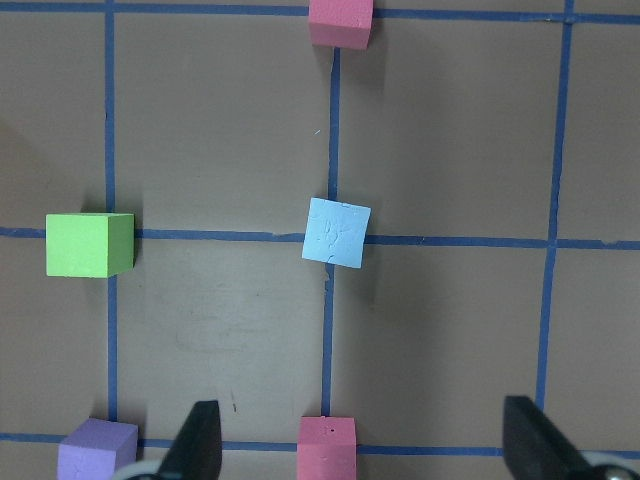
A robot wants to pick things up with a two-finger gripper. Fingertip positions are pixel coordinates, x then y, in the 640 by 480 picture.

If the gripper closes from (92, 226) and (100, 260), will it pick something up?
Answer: No

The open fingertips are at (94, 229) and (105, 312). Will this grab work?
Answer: No

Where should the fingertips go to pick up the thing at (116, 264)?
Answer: [[89, 283], [96, 202]]

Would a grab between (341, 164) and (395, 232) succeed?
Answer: No

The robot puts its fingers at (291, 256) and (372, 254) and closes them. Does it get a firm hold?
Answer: Yes

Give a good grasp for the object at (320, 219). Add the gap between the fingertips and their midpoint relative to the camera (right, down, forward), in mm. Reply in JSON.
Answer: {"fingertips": [[297, 224], [372, 237]], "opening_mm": 78, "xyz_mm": [13, -11, 474]}

